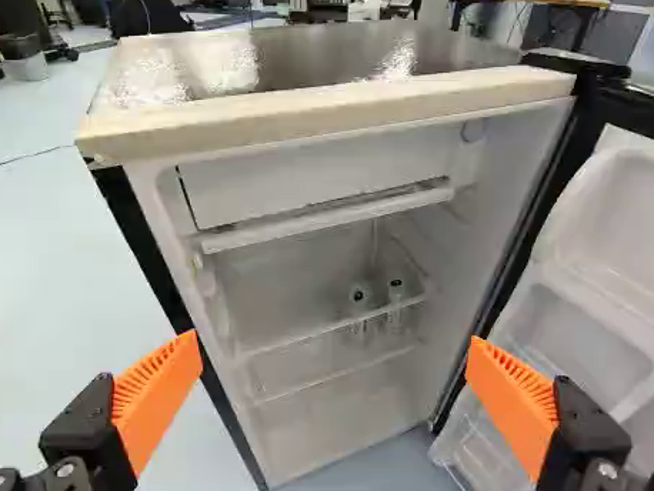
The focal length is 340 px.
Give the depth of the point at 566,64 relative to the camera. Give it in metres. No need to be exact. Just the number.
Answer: 0.34
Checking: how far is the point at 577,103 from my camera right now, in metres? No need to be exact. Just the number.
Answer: 0.35
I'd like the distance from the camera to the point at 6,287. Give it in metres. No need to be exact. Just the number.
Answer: 1.23
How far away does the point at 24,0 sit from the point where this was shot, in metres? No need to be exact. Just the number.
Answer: 3.31
